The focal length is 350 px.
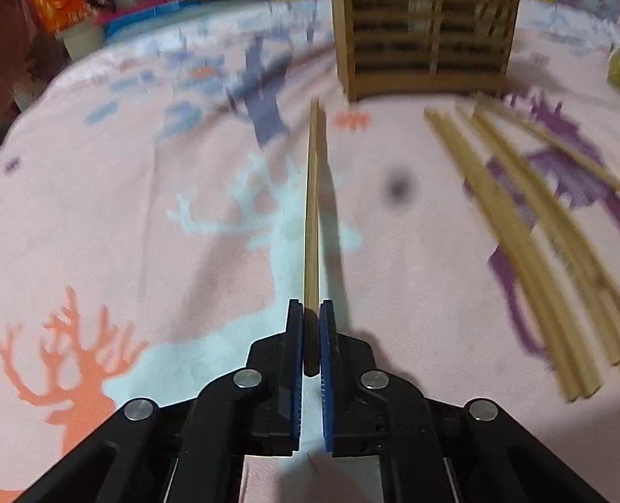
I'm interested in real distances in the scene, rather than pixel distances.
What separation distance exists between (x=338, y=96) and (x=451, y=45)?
10.1 cm

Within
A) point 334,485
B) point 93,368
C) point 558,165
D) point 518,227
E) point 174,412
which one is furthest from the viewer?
point 558,165

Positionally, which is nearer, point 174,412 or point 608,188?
point 174,412

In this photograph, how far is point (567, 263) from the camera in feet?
0.494

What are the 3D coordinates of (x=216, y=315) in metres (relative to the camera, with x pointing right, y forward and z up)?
(-0.042, 0.151, -0.029)

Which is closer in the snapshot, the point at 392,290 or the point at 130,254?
the point at 392,290

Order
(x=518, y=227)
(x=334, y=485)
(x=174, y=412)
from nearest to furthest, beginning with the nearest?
1. (x=174, y=412)
2. (x=334, y=485)
3. (x=518, y=227)

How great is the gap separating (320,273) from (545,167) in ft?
0.564

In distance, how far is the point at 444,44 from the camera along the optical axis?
21.8cm

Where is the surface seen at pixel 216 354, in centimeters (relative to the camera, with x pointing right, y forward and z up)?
(-3.9, 14.0, -4.4)

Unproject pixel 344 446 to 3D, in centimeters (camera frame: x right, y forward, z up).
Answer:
(0.8, 7.0, -4.4)

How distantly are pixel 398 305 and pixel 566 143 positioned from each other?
201 mm

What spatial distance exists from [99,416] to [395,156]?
215 millimetres

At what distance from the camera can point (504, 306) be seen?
0.470 feet

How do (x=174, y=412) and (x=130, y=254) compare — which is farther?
(x=130, y=254)

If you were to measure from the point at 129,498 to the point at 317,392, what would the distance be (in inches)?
3.58

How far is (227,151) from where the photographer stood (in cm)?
21.9

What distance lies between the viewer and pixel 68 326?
0.486ft

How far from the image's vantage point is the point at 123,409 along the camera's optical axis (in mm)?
68

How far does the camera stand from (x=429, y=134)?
0.722 feet

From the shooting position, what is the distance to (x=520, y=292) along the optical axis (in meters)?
0.146

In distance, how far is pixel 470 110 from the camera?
0.239 metres

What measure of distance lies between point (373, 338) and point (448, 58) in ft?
0.715
